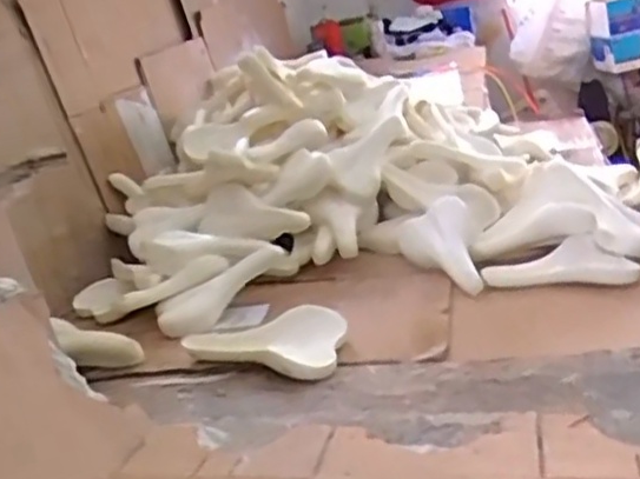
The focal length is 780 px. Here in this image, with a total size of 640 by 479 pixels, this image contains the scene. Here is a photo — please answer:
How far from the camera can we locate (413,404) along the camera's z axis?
3.465 feet

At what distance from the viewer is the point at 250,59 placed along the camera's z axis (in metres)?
2.232

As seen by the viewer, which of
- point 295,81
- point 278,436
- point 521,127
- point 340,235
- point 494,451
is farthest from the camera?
point 521,127

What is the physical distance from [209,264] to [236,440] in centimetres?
60.1

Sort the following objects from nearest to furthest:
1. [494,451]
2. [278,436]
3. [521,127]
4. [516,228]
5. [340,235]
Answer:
1. [494,451]
2. [278,436]
3. [516,228]
4. [340,235]
5. [521,127]

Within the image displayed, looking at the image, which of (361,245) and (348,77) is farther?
(348,77)

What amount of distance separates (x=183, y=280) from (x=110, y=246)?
0.418m

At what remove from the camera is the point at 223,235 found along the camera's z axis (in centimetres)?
164.0

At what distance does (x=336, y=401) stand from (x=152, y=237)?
76.2 cm

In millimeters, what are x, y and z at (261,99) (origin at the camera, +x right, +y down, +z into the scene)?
(-158, -377, 2086)

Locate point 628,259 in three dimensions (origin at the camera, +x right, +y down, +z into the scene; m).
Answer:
(0.553, 0.036, 1.387)

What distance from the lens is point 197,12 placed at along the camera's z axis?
2.626 metres

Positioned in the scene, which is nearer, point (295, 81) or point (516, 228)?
point (516, 228)

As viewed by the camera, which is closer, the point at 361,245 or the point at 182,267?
the point at 182,267

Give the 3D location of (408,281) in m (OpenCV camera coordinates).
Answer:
(0.172, 0.082, 1.516)

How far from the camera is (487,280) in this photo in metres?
1.423

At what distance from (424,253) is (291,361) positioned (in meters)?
0.500

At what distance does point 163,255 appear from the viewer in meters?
1.599

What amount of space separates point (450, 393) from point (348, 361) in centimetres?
20.4

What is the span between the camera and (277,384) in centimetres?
120.1

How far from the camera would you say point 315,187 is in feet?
5.639

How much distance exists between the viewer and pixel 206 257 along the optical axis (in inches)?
61.92

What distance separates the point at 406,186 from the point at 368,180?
91 millimetres
